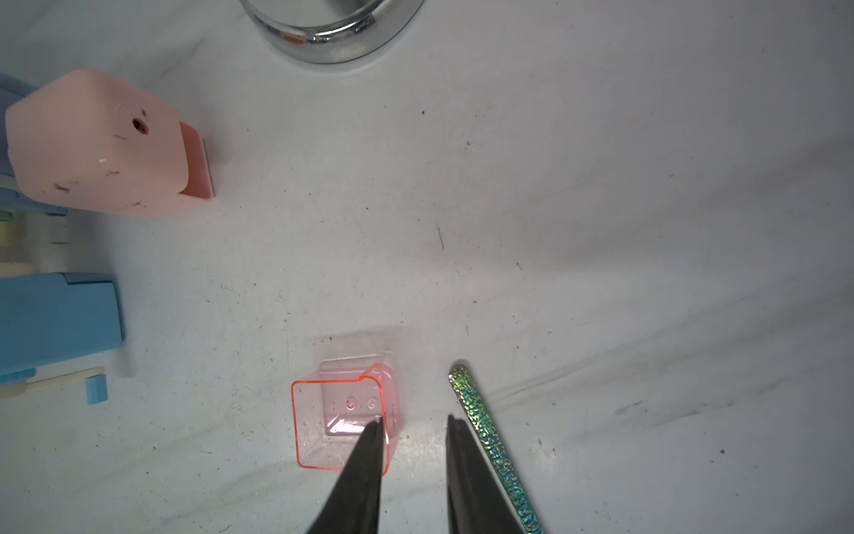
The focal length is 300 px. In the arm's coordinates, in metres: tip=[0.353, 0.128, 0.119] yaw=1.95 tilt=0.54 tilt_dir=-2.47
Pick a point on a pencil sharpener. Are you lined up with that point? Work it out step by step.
Pencil sharpener: pixel (97, 144)
Spot straight below the gripper: (442, 357)
Gap right in the picture ≈ -0.168 m
Gap up in the picture ≈ 0.109 m
Picture right, in the arm's axes = (cos(yaw), sin(yaw)) = (cos(1.95), sin(1.95)) = (-0.370, 0.929)
Picture up, in the arm's axes = (-sin(yaw), cos(yaw)) = (-0.929, -0.370)
Move = gap right × picture right + gap up × picture up = -0.168 × (-0.370, 0.929) + 0.109 × (-0.929, -0.370) = (-0.039, -0.196) m
New position = tip + move = (0.353, 0.128) + (-0.039, -0.196) = (0.314, -0.068) m
Length of the move = √((-0.039)² + (-0.196)²) = 0.200 m
Lined up (within 0.02 m)? 0.200 ≥ 0.02, so no
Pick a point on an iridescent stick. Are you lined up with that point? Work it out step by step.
Iridescent stick: pixel (494, 449)
Spot straight below the gripper: (442, 357)
Gap right in the picture ≈ 0.033 m
Gap up in the picture ≈ -0.051 m
Picture right, in the arm's axes = (cos(yaw), sin(yaw)) = (cos(1.95), sin(1.95)) = (-0.370, 0.929)
Picture up, in the arm's axes = (-sin(yaw), cos(yaw)) = (-0.929, -0.370)
Move = gap right × picture right + gap up × picture up = 0.033 × (-0.370, 0.929) + (-0.051) × (-0.929, -0.370) = (0.035, 0.050) m
New position = tip + move = (0.353, 0.128) + (0.035, 0.050) = (0.388, 0.178) m
Length of the move = √(0.035² + 0.050²) = 0.061 m
Lined up (within 0.02 m)? 0.061 ≥ 0.02, so no
